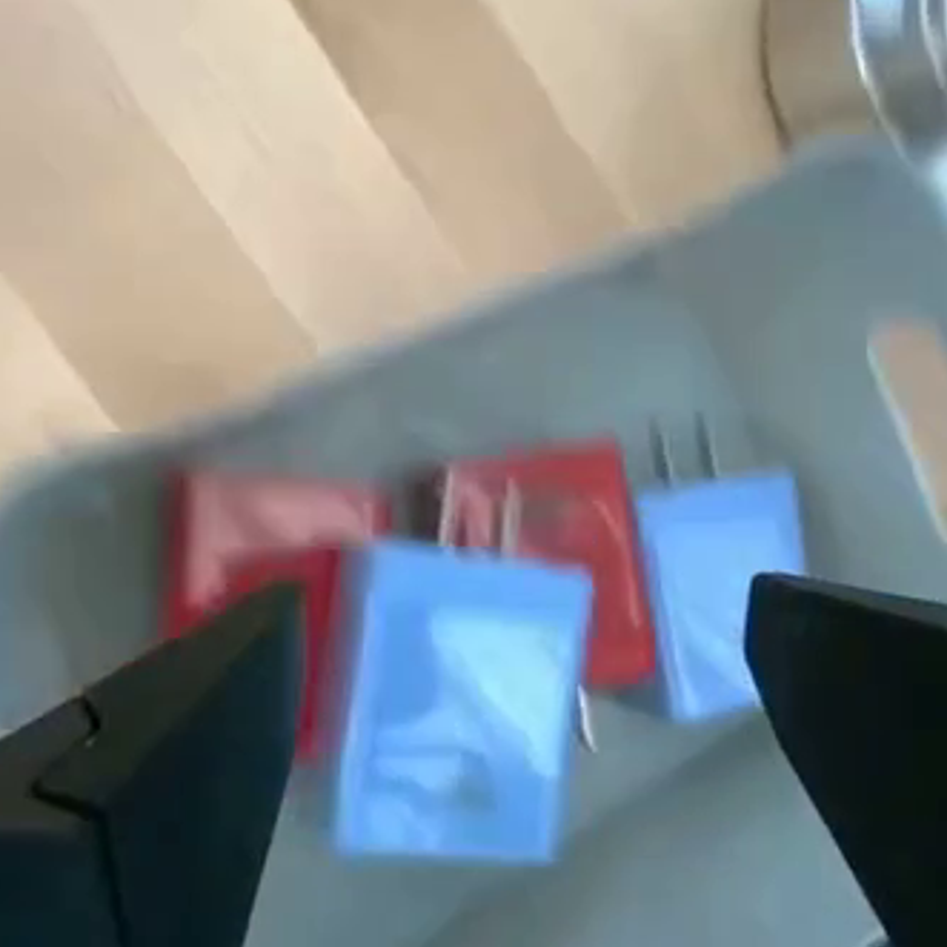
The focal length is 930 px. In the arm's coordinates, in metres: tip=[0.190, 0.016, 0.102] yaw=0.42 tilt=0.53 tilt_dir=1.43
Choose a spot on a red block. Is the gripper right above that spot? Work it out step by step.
Red block: pixel (573, 524)
Where the gripper would land: (404, 589)
Gap right in the picture ≈ 0.046 m
Gap up in the picture ≈ 0.012 m
Picture right, in the arm's axes = (cos(yaw), sin(yaw)) = (cos(0.42), sin(0.42)) = (0.913, 0.408)
Picture up, in the arm's axes = (-sin(yaw), cos(yaw)) = (-0.408, 0.913)
Move = gap right × picture right + gap up × picture up = 0.046 × (0.913, 0.408) + 0.012 × (-0.408, 0.913) = (0.037, 0.030) m
Target = tip + move = (0.190, 0.016) + (0.037, 0.030) = (0.227, 0.046) m
Length of the move = √(0.037² + 0.030²) = 0.048 m
Lined up (within 0.02 m)? 0.048 ≥ 0.02, so no
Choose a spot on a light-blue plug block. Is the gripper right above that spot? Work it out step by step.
Light-blue plug block: pixel (464, 627)
Where the gripper would land: (404, 589)
Gap right in the picture ≈ 0.012 m
Gap up in the picture ≈ -0.008 m
Picture right, in the arm's axes = (cos(yaw), sin(yaw)) = (cos(0.42), sin(0.42)) = (0.913, 0.408)
Picture up, in the arm's axes = (-sin(yaw), cos(yaw)) = (-0.408, 0.913)
Move = gap right × picture right + gap up × picture up = 0.012 × (0.913, 0.408) + (-0.008) × (-0.408, 0.913) = (0.014, -0.002) m
Target = tip + move = (0.190, 0.016) + (0.014, -0.002) = (0.204, 0.014) m
Length of the move = √(0.014² + (-0.002)²) = 0.014 m
Lined up (within 0.02 m)? 0.014 < 0.02, so yes
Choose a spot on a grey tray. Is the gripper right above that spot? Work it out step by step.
Grey tray: pixel (719, 321)
Where the gripper would land: (404, 589)
Gap right in the picture ≈ 0.102 m
Gap up in the picture ≈ 0.068 m
Picture right, in the arm's axes = (cos(yaw), sin(yaw)) = (cos(0.42), sin(0.42)) = (0.913, 0.408)
Picture up, in the arm's axes = (-sin(yaw), cos(yaw)) = (-0.408, 0.913)
Move = gap right × picture right + gap up × picture up = 0.102 × (0.913, 0.408) + 0.068 × (-0.408, 0.913) = (0.065, 0.104) m
Target = tip + move = (0.190, 0.016) + (0.065, 0.104) = (0.255, 0.120) m
Length of the move = √(0.065² + 0.104²) = 0.123 m
Lined up (within 0.02 m)? 0.123 ≥ 0.02, so no
